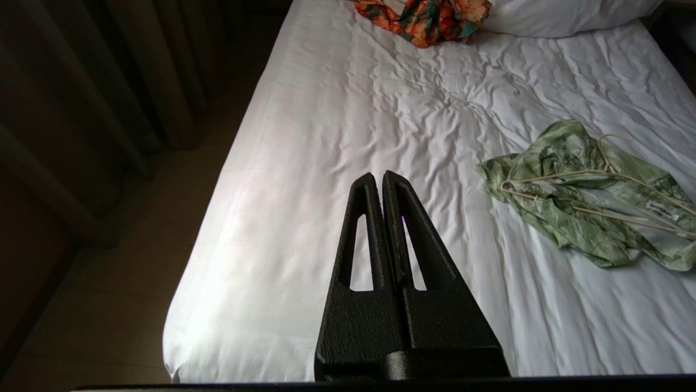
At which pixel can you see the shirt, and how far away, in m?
(588, 201), 0.660 m

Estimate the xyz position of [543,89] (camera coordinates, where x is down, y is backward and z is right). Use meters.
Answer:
(-0.292, -0.918, 0.517)

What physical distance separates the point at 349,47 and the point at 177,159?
78.9 cm

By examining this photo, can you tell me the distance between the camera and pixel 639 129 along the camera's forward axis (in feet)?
2.726

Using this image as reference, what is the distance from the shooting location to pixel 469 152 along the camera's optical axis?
771mm

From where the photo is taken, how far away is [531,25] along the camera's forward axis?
3.391ft

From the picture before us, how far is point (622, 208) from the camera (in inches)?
25.68

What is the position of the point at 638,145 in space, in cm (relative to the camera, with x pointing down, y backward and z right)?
(-12.5, -80.2, 67.4)

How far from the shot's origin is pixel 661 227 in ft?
2.078

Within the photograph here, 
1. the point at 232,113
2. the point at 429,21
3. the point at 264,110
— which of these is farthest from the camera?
the point at 232,113

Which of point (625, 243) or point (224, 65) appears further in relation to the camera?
point (224, 65)

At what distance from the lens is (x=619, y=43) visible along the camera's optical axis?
3.466 ft

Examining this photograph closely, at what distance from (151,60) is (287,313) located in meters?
0.929

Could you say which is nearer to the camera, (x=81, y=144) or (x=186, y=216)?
(x=81, y=144)

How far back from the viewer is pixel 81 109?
0.861m

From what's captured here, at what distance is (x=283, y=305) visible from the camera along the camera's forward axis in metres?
0.540

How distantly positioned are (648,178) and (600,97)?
1.050 feet

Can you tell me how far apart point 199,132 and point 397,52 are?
87.3 cm
